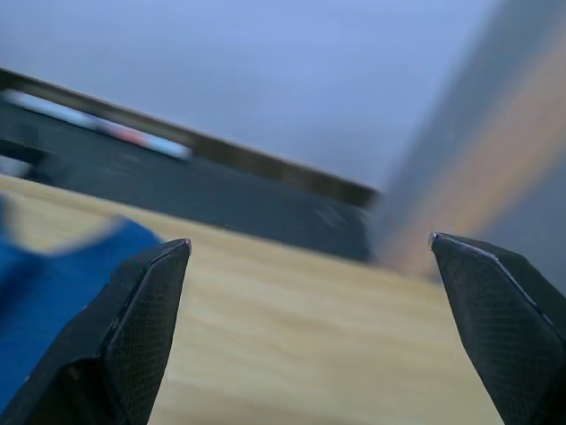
Prompt: What distance separates the spot at pixel 509,255 from the camera?
Response: Roughly 7.7 centimeters.

Prompt: depth check: the spot at pixel 101,203 beyond the spot at pixel 139,266?
Response: yes

Prompt: i need the depth for the spot at pixel 458,315
Response: That's 9.0 centimeters.

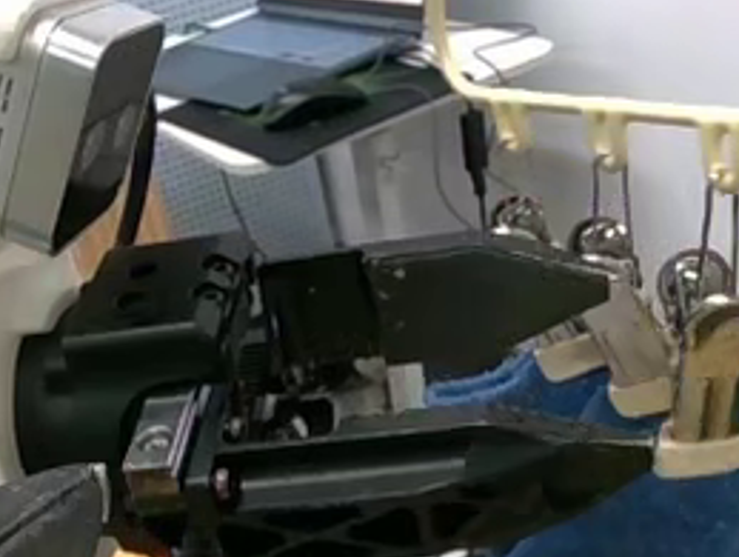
Prompt: What distance separates the spot at pixel 503,444 from the camera?
Response: Roughly 18.2 centimeters.

Prompt: depth check: the spot at pixel 81,535 beyond the spot at pixel 694,372?
Response: no

Prompt: i need the depth for the spot at pixel 135,469
Response: That's 18.2 centimeters.

